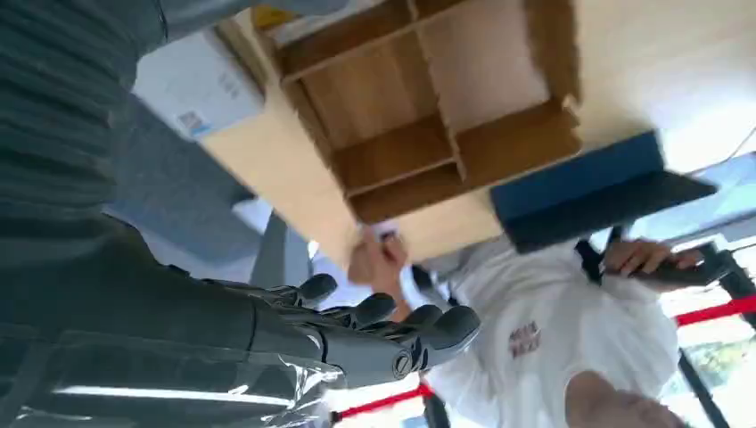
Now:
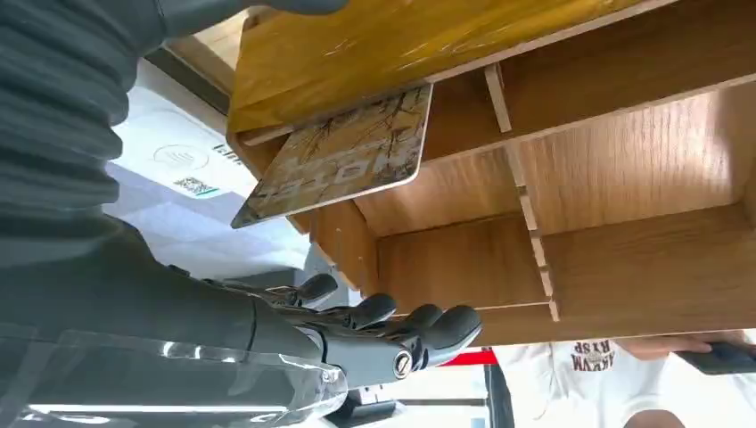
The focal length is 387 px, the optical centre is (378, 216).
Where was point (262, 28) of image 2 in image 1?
out of view
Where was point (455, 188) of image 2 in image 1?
[390, 100]
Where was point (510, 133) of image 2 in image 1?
[419, 19]
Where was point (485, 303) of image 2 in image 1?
[418, 168]
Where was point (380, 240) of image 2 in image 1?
[339, 152]
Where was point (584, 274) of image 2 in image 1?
[478, 151]
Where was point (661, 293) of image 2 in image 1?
[522, 150]
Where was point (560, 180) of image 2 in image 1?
[454, 89]
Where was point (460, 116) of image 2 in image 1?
[391, 20]
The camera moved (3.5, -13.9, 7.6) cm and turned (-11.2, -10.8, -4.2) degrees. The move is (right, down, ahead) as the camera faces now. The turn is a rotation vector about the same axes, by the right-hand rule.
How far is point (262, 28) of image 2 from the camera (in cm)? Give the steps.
Same point in image 1: out of view, so can't triangulate
Depth ~ 16.5 cm
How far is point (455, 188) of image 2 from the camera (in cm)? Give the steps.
Same point in image 1: (390, 100)
Lens distortion: small
Corrected for the turn = (390, 100) rotated by (11.2, 10.8, 4.2) degrees = (481, 11)
Shift in y = 11 - 188 = -177 px
Pixels from centre = 11 - 216 = -205 px
Depth = (focal length * move down - pixels from centre * move ahead) / shift = (387 * (-13.9) - (-205) * 7.6) / (-177) = (-5379.3 - (-1558)) / (-177) = -3821.3 / (-177) = 21.6 cm
